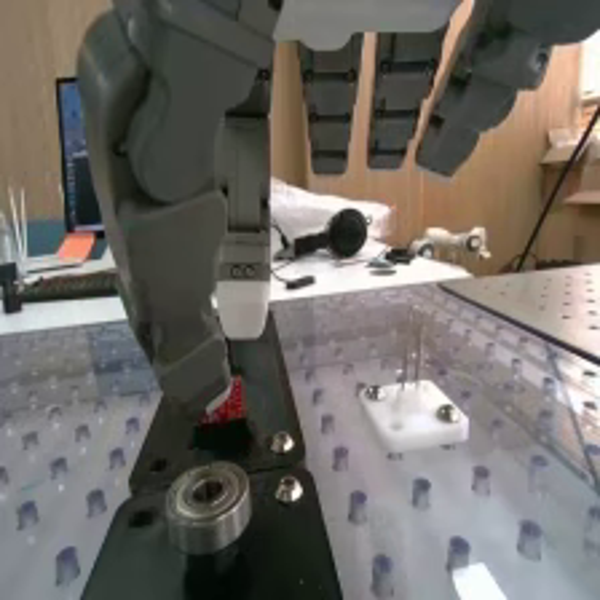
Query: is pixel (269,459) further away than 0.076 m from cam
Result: Yes.
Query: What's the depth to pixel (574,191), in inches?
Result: 104.2 in.
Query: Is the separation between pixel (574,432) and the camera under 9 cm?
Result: No.
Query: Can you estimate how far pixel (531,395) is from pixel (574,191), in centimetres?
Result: 314.3 cm.
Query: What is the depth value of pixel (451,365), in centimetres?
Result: 22.2 cm.
